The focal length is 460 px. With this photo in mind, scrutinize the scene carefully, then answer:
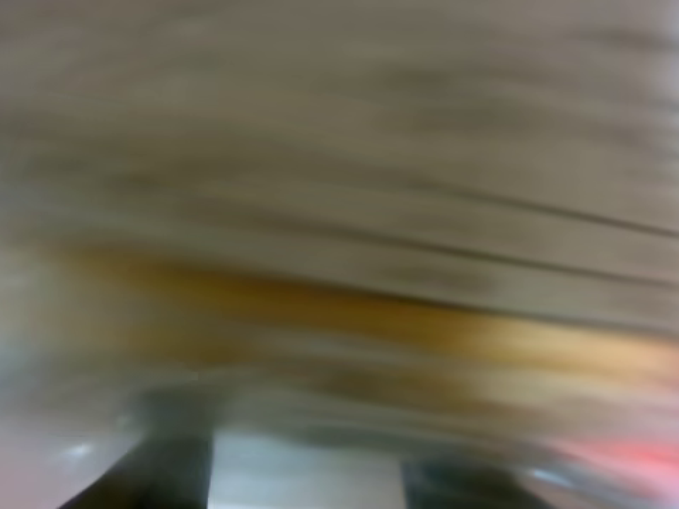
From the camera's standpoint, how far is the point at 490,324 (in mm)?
91

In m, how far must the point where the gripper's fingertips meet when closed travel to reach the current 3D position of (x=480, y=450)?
0.043

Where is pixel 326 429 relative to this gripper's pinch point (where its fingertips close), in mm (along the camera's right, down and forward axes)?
(5, 4, 6)

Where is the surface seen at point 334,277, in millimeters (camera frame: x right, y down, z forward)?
(-1, 4, 83)

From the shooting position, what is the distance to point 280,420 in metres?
0.098

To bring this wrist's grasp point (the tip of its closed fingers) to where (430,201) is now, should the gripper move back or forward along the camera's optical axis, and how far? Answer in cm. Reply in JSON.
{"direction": "back", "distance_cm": 1.7}

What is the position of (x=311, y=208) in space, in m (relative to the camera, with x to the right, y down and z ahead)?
(-0.005, -0.008, 0.077)

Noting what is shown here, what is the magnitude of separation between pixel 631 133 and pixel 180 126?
0.070 m

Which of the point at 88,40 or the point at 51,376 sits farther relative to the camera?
the point at 51,376

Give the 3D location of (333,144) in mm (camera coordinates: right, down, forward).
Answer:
(-1, -17, 72)

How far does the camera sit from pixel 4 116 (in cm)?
6.6

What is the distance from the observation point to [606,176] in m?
0.078

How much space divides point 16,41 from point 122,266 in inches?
1.49

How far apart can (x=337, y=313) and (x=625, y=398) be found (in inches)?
2.60

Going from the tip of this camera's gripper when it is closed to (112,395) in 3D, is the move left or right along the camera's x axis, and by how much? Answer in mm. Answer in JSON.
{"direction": "left", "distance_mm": 40}

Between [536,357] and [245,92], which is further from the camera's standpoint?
[536,357]

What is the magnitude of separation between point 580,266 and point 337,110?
0.173 ft

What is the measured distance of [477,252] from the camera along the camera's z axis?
83 millimetres

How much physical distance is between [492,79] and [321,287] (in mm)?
44

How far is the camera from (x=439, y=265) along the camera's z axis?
0.084 m

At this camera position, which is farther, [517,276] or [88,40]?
[517,276]

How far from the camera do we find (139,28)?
61mm

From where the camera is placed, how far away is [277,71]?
6.6cm

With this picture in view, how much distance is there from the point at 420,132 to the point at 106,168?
1.97 inches

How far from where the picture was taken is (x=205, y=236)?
0.078 meters
